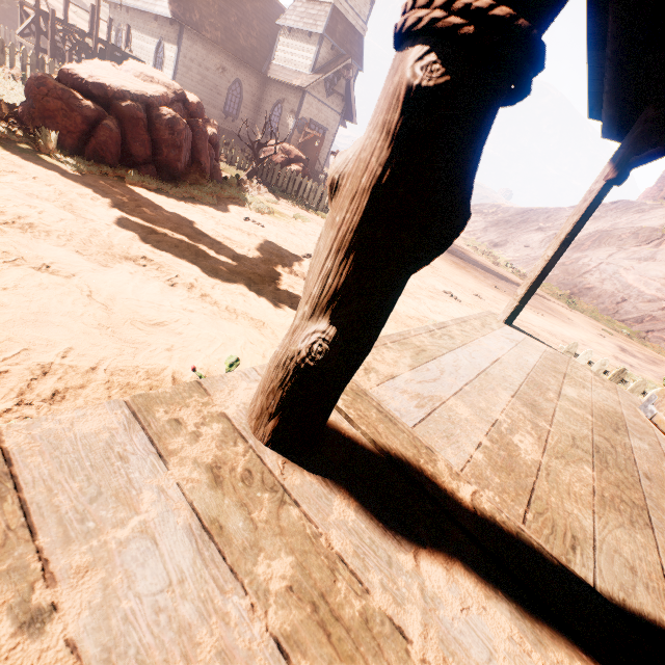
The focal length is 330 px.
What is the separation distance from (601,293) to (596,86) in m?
32.2

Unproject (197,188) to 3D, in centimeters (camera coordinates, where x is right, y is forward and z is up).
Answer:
(-330, 815, 353)

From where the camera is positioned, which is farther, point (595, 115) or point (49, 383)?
point (595, 115)

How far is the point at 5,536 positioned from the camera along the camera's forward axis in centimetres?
67

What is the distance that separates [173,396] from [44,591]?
1.93ft

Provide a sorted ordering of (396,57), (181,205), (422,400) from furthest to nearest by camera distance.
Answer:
(181,205)
(422,400)
(396,57)

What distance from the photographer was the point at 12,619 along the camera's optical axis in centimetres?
58

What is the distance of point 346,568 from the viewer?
34.9 inches

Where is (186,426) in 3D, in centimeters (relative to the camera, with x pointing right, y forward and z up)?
(-47, 106, -30)

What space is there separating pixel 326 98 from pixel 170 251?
2315cm

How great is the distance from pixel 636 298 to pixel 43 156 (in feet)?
118

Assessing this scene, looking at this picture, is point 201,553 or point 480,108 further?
point 201,553

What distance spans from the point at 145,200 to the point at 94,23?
16.3 meters

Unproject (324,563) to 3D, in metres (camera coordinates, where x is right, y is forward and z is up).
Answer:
(-0.02, 0.88, -0.61)

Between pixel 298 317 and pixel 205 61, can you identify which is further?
pixel 205 61

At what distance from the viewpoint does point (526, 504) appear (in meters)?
1.43

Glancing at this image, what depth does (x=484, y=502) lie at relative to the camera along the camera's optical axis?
51.2 inches

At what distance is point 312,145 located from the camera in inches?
892

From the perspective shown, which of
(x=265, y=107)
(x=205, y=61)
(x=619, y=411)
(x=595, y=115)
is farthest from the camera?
(x=265, y=107)

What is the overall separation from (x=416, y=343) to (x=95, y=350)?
244 centimetres

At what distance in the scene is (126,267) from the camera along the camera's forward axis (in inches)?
145

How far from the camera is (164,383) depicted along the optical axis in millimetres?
2514

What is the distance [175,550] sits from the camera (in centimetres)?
76
